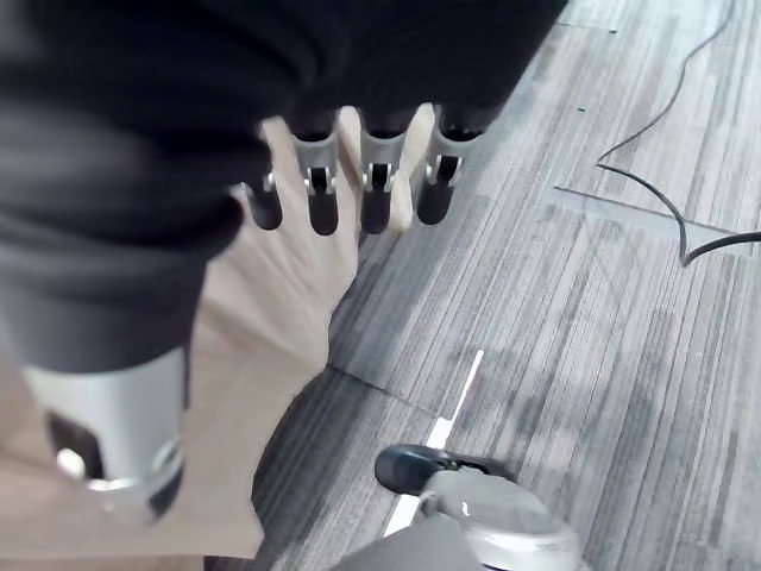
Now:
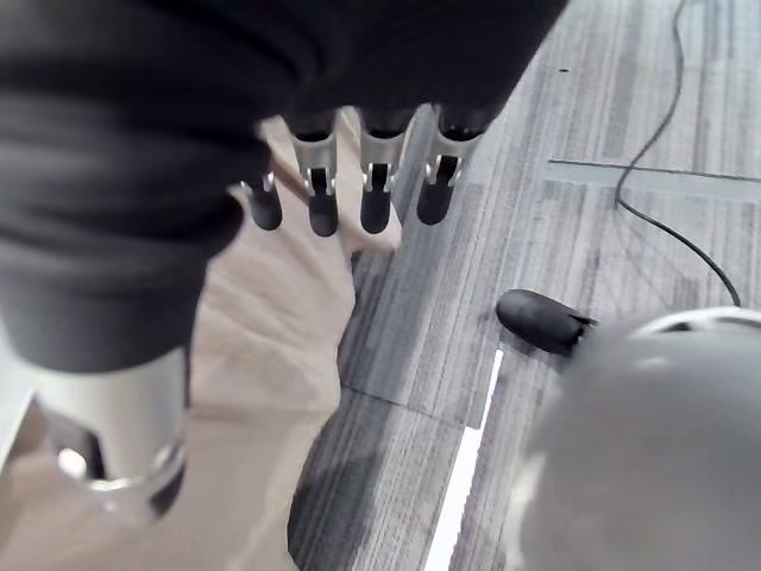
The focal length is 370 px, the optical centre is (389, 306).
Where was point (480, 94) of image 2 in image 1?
on the gripper
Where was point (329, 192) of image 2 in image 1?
on the gripper
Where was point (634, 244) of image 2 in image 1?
on the gripper
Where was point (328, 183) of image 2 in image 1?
on the gripper
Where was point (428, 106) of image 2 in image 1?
on the gripper
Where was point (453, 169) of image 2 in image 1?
on the gripper
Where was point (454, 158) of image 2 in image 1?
on the gripper
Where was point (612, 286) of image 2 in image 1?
on the gripper
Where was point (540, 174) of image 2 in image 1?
on the gripper
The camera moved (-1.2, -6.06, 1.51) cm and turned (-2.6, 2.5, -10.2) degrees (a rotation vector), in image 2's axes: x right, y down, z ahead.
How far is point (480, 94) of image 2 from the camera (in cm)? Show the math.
In image 1: it moves with the camera, so can't triangulate
Depth ≈ 6.2 cm
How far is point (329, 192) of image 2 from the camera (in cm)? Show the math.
In image 1: it moves with the camera, so can't triangulate
Depth ≈ 16.3 cm
